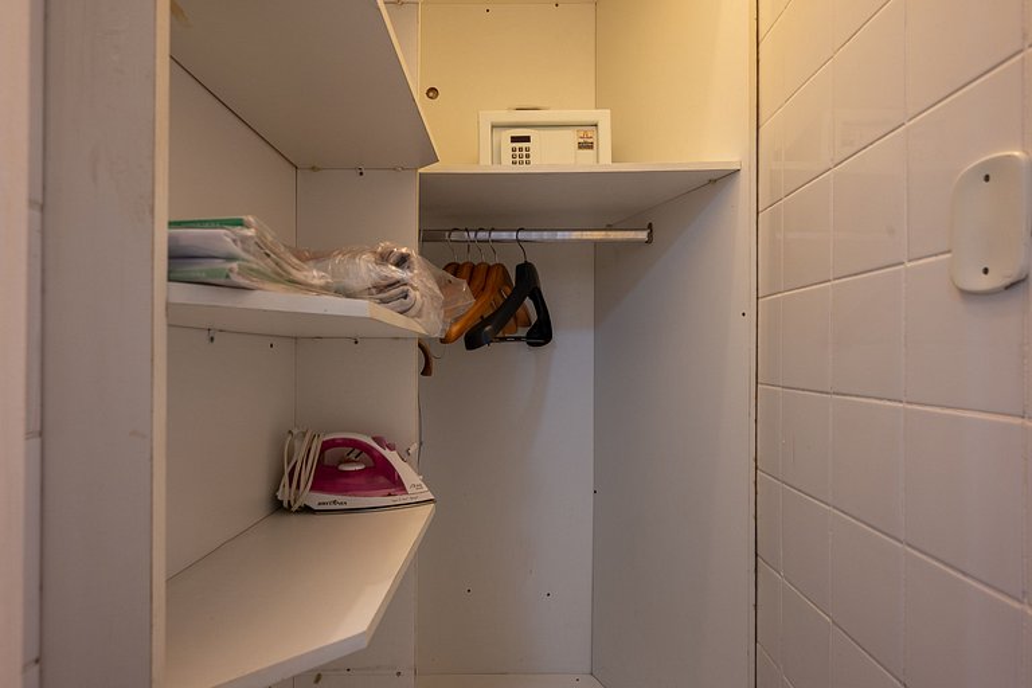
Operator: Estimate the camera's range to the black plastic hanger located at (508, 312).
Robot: ~1.403 metres
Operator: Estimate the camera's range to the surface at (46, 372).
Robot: ~0.555 metres
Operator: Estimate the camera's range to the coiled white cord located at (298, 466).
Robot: ~1.098 metres
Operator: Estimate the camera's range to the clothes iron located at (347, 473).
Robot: ~1.116 metres
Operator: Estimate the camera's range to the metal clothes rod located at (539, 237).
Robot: ~1.419 metres
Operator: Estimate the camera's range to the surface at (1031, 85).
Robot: ~0.617 metres
